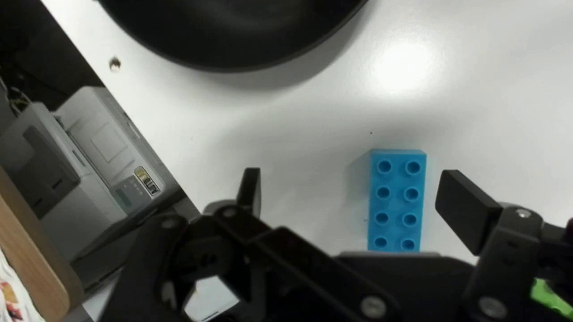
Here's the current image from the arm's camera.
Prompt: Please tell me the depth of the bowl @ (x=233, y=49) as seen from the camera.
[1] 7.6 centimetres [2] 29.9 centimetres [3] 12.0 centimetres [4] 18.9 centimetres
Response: 4

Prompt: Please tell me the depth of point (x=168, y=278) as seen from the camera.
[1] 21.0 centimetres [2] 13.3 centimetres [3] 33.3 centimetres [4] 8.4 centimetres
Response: 4

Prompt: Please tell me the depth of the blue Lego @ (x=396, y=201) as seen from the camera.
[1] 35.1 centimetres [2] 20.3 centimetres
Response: 2

